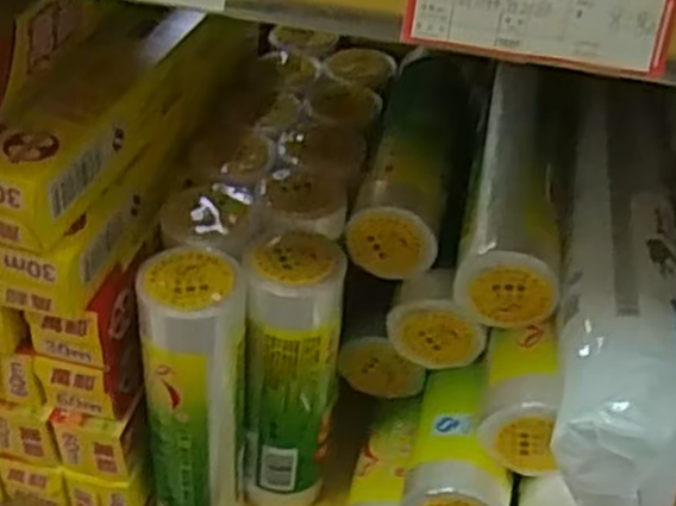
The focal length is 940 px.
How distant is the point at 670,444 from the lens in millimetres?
428

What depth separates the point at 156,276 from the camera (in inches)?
19.95

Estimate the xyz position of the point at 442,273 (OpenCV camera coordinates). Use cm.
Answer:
(6.4, 1.3, 57.9)

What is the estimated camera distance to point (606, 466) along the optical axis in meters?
0.426

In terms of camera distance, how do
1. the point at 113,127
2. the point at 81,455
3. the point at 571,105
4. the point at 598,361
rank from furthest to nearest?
the point at 571,105 > the point at 81,455 > the point at 113,127 > the point at 598,361

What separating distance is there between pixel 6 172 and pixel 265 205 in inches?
6.44

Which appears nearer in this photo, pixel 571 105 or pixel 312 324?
pixel 312 324

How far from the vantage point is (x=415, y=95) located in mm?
676

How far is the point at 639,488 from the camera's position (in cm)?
42.6

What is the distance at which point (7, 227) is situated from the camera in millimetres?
471

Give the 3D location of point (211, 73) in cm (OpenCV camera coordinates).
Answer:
(-8.5, -12.1, 63.2)

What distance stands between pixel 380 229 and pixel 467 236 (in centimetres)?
5.2

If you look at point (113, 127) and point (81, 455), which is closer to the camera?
point (113, 127)

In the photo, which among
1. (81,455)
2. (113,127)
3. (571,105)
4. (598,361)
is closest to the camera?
(598,361)

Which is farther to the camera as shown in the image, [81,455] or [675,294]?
[81,455]

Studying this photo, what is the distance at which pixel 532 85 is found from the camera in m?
0.642

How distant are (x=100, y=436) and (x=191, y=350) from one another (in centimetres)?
10.0

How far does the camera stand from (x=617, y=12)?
0.327 metres

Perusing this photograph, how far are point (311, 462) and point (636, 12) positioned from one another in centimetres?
38.0

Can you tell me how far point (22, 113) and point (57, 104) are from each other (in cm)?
2.1

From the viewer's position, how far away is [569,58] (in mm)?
335

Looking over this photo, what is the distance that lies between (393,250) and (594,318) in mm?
139

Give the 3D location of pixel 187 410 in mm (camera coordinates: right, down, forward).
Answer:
(-87, 90, 534)
